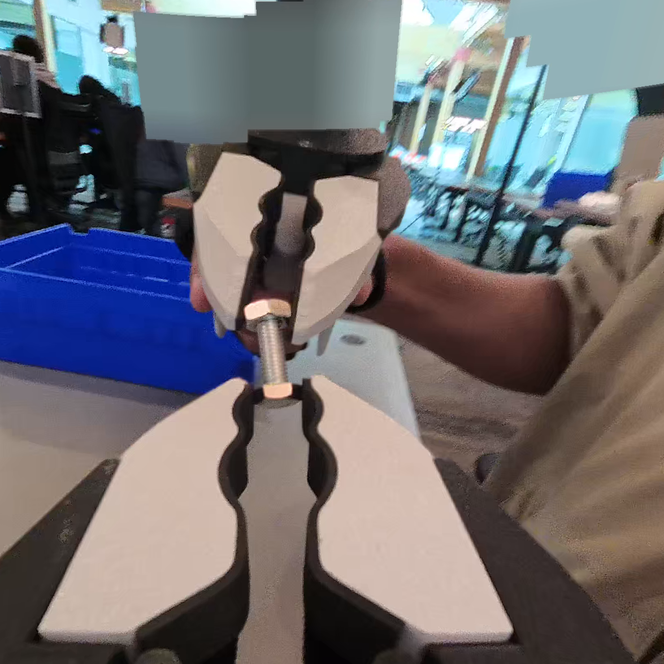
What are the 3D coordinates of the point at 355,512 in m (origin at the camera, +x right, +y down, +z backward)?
(0.004, 0.033, -0.078)

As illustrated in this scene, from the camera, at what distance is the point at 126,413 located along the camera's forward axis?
0.394 metres

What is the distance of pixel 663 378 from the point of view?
30.2 cm

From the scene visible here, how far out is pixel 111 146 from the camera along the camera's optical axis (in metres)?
2.224

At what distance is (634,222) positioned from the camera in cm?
39.5

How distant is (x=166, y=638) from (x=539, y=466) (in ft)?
1.294

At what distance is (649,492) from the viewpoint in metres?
0.261

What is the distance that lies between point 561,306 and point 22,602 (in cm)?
41.7

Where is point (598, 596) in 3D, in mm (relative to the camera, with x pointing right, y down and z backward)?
(151, 153, -253)

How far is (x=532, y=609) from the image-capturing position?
0.206ft

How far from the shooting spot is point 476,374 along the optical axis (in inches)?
16.49

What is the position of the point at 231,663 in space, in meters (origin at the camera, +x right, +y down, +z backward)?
(-0.052, 0.171, -0.202)

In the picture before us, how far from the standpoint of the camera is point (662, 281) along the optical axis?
333mm

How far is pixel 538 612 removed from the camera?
0.062 meters
